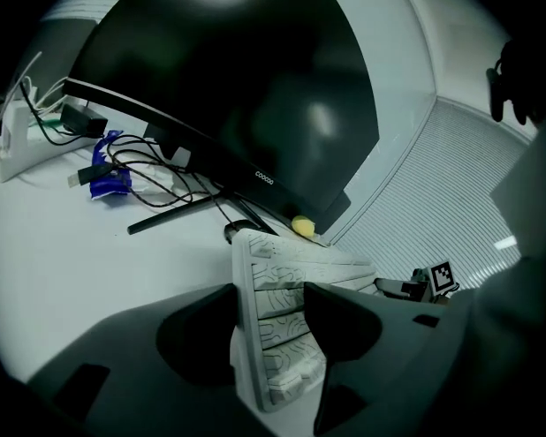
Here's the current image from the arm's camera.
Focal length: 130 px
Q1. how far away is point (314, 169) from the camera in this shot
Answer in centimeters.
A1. Its depth is about 28.2 cm.

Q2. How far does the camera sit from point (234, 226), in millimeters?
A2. I'd estimate 206 mm.

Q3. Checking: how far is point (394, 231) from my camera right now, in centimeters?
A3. Maybe 61.8 cm.

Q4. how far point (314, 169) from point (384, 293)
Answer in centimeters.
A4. They're about 33.1 cm apart.

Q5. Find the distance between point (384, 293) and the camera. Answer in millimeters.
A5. Close to 228 mm.

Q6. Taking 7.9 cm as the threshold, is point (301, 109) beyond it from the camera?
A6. Yep.

